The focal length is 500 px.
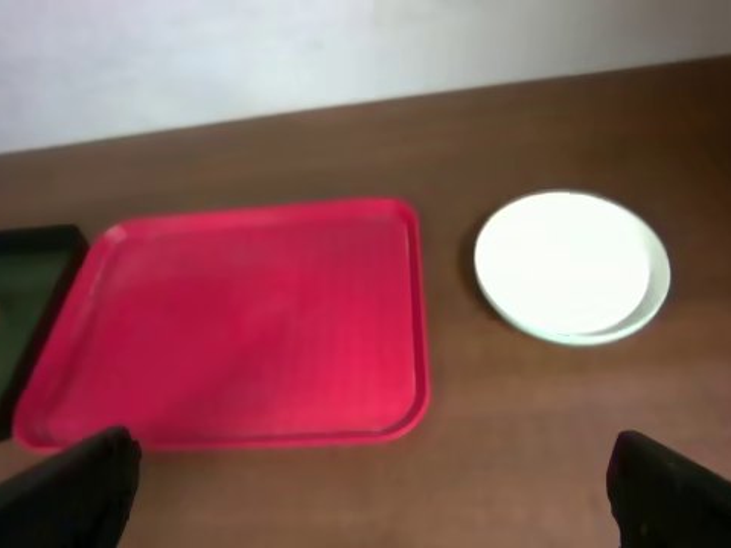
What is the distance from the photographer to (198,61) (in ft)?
2.350

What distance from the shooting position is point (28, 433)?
0.482 meters

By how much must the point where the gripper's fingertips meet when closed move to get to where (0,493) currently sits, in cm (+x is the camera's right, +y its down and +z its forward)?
(-5.0, -0.5, -2.8)

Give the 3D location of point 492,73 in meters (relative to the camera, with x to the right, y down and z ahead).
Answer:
(0.193, -0.303, 0.742)

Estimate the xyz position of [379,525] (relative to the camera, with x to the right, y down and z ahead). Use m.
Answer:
(0.012, 0.203, 0.398)

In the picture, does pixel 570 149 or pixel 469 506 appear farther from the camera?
pixel 570 149

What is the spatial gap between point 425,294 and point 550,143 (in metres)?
0.296

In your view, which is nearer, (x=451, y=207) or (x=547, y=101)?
(x=451, y=207)

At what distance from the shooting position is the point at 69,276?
0.581 m

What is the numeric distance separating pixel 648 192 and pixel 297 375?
1.506ft

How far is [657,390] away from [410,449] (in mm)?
226

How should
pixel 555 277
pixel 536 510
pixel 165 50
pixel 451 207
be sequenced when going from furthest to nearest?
1. pixel 165 50
2. pixel 451 207
3. pixel 555 277
4. pixel 536 510

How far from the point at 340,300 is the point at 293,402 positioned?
0.401 feet

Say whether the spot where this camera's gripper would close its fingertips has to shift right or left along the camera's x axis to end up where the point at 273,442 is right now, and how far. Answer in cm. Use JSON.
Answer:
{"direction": "left", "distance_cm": 8.4}

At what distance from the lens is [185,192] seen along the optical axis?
694 millimetres

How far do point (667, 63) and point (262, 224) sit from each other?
2.139 ft

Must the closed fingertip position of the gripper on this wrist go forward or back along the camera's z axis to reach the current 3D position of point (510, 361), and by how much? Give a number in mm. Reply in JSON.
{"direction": "forward", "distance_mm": 377}

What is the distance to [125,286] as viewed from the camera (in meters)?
0.593

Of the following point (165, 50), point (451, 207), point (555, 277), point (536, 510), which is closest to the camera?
point (536, 510)

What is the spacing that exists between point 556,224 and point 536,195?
0.130ft

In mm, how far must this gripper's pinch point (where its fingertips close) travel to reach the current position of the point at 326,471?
364

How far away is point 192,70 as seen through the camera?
72.7cm

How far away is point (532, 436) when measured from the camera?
425mm

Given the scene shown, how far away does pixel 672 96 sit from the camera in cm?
68.9

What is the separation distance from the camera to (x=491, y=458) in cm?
41.8

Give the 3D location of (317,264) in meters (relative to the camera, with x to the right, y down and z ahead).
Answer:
(-0.055, -0.012, 0.577)

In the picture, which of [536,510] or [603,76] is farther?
[603,76]
